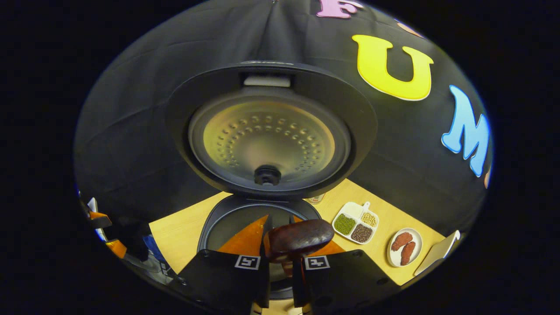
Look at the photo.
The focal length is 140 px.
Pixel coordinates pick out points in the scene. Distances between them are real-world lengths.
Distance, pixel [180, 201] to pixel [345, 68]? Around 54 inches, point to point.
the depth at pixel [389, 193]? Depth: 18 inches.
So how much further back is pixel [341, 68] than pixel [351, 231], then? Pixel [341, 68] sits 2 inches further back.
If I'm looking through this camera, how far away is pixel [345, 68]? I'd say 15 inches.
